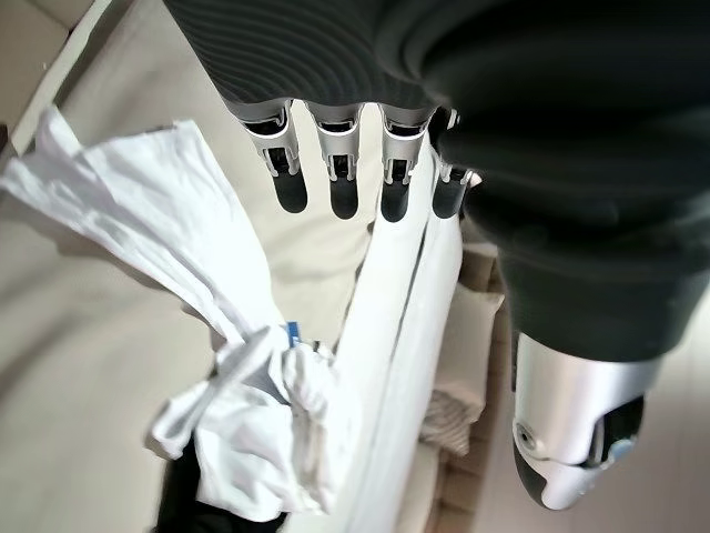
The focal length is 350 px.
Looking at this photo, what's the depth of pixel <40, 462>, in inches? 12.1 inches
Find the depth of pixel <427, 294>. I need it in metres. 1.132 metres
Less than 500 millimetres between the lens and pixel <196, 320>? yes
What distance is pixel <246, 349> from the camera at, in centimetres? 42.6 centimetres
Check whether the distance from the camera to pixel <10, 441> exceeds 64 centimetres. no
